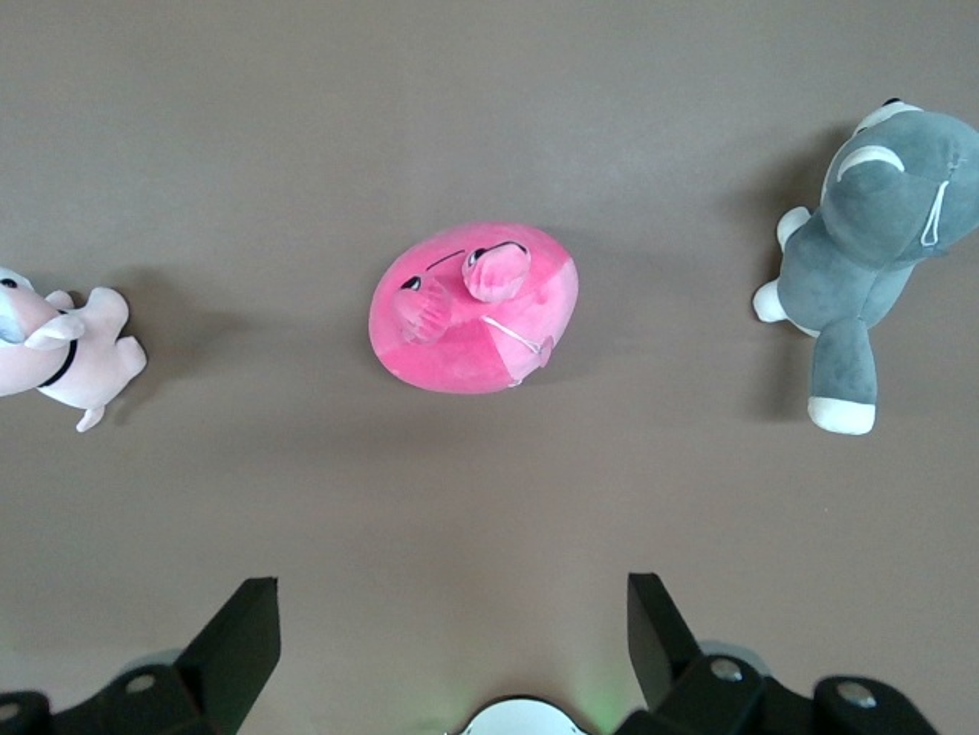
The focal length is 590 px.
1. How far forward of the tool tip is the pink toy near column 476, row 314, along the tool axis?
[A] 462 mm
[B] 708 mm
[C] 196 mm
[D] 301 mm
D
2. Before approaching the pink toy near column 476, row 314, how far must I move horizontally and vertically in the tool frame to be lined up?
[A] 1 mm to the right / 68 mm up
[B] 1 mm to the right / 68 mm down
A
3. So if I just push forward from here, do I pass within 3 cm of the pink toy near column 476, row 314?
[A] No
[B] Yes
A
